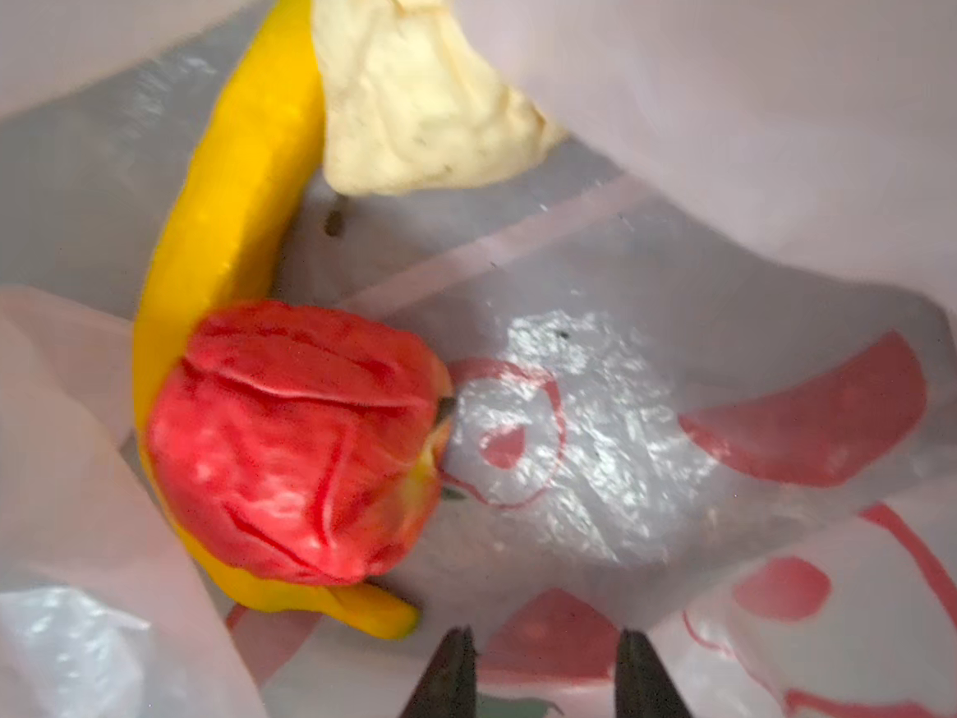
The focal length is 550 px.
- the pale yellow lumpy fruit at column 430, row 122 fingertip range: 9.5 centimeters.
